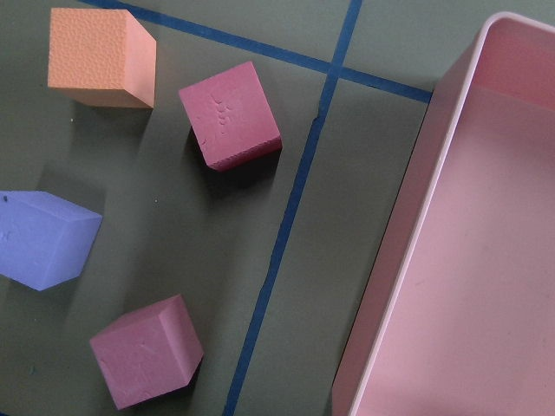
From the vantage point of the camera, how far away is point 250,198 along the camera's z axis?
0.36 meters

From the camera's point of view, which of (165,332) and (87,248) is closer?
(165,332)

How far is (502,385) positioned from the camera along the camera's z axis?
0.35 meters

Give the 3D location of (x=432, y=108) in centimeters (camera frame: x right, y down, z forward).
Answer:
(12.5, -8.0, 32.7)

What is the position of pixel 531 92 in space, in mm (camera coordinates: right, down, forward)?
(207, -94, 328)

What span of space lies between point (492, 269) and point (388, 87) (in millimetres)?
183

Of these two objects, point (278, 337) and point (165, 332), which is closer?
point (165, 332)

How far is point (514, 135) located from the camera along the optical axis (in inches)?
13.66

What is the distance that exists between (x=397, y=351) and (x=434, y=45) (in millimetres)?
272

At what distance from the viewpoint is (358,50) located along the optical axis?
13.87 inches

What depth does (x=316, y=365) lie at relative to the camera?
0.36m

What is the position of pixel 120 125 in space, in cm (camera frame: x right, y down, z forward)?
(-14.4, -7.4, 36.3)

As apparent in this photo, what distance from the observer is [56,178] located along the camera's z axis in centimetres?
36.8

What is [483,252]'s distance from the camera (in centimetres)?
35.1

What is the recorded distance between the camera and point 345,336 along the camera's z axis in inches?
14.20

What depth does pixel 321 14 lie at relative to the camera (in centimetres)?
35.3

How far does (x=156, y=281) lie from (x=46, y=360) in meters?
0.13

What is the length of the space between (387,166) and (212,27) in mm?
199

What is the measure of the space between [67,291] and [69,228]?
0.289 feet

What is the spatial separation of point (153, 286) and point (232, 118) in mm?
174

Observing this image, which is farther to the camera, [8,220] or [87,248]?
[87,248]
